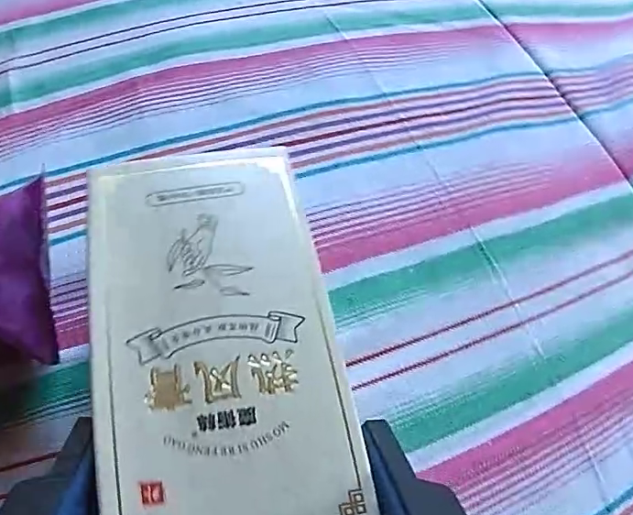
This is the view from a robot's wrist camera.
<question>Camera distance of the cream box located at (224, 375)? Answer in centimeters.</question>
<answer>Roughly 10.4 cm.</answer>
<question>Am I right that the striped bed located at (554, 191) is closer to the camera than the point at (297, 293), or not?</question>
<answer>Nope.</answer>
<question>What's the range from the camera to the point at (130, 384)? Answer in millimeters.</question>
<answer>Roughly 100 mm from the viewpoint.</answer>
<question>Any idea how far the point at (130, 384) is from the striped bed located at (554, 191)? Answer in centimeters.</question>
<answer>About 18.5 cm apart.</answer>
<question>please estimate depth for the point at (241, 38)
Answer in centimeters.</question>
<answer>The camera is 24.0 cm from the point at (241, 38).</answer>
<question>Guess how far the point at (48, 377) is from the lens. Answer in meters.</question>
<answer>0.148 m from the camera.</answer>
